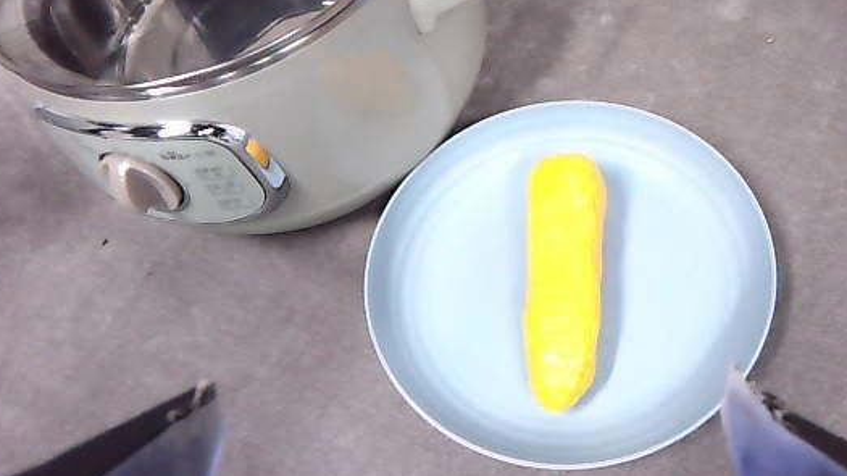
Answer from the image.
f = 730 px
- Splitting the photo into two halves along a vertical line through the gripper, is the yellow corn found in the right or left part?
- Right.
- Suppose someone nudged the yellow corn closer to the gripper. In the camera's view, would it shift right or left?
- Left.
